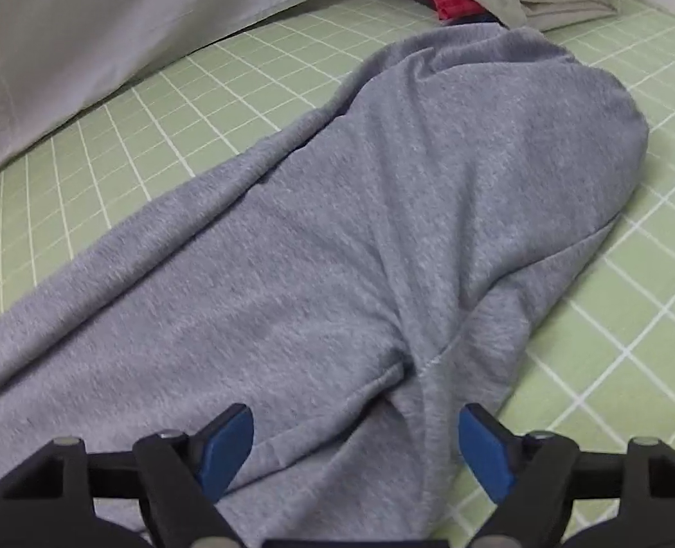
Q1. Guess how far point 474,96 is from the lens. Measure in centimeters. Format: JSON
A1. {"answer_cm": 28}

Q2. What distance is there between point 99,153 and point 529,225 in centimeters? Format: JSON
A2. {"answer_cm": 39}

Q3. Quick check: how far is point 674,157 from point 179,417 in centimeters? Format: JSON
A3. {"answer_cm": 36}

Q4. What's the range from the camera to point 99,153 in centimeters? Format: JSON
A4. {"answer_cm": 42}

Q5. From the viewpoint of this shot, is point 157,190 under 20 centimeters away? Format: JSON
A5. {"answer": false}

